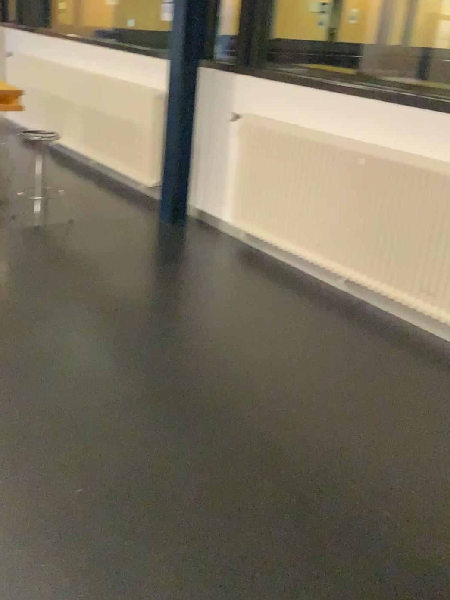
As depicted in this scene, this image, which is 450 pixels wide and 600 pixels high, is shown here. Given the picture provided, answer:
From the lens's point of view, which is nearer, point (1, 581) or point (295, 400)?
point (1, 581)

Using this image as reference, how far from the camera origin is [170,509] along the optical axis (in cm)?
212

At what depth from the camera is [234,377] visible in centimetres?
294

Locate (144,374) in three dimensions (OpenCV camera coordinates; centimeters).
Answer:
(-34, 31, 288)

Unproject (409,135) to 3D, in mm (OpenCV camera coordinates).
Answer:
(944, -846, 3554)

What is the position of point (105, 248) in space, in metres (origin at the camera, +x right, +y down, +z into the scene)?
(-0.75, -0.32, 4.28)

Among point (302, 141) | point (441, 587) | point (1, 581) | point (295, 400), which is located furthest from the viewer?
point (302, 141)

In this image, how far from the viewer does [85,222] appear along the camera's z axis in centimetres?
472

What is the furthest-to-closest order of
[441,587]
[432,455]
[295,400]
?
1. [295,400]
2. [432,455]
3. [441,587]

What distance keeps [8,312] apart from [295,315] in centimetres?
145

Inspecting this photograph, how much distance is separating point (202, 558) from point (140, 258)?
248 cm

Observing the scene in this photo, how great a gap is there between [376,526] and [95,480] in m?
0.89

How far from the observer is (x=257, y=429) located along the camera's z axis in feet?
8.52

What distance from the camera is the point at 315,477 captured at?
2360mm

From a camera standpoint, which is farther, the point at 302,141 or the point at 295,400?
the point at 302,141

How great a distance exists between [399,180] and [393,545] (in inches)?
79.3

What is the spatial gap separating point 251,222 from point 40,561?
3.08 meters

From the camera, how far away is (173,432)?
2.52 metres

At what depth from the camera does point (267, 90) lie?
4.43 metres

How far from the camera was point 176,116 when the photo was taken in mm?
4677

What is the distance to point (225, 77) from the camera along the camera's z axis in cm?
472

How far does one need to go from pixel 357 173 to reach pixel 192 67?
1.54m

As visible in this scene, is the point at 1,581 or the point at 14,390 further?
the point at 14,390
